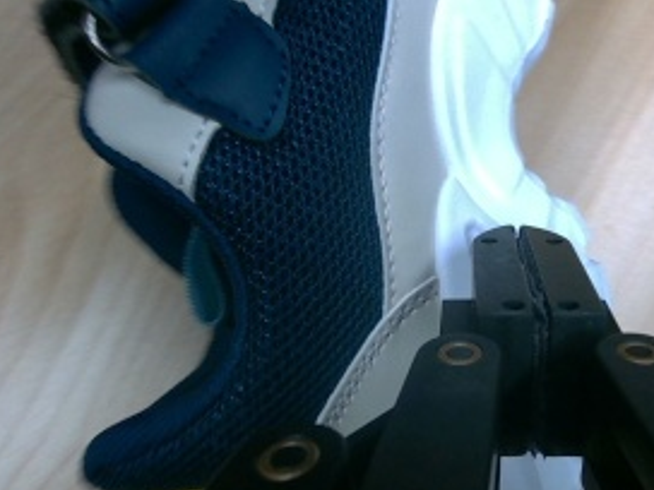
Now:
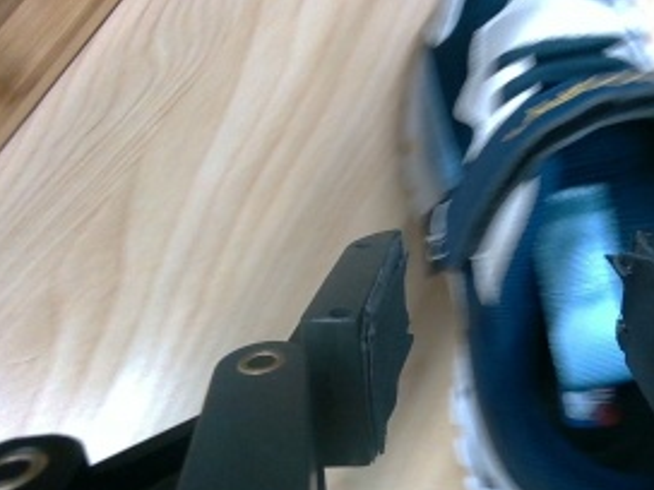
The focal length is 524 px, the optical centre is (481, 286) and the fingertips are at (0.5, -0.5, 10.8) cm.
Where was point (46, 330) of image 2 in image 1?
[10, 229]
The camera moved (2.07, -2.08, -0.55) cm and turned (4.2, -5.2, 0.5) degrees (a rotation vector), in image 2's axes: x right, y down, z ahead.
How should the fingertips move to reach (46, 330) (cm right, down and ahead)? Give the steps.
Same point in image 1: (10, 229)
Lens distortion: small
With the camera's turn undone = (10, 229) rotated by (-4.2, 5.2, -0.5) degrees = (91, 274)
Disparity in y = 274 − 330 = -56 px
Pixels from centre = 274 − 286 = -12 px
Depth = (focal length × move down − pixels from centre × move ahead) ÷ disparity = (524 × (-2.08) − (-12) × (-0.55)) ÷ (-56) = (-1089.92 − 6.6) ÷ (-56) = -1096.52 ÷ (-56) = 19.6 cm
Right of the camera ≈ -16.5 cm
Down from the camera ≈ 1.7 cm
Offset = (right, down, depth) − fingertips = (-16.5, 1.7, 19.6) − (0.5, -0.5, 10.8) = (-17.0, 2.2, 8.8) cm
Is that point where the fingertips would close? no
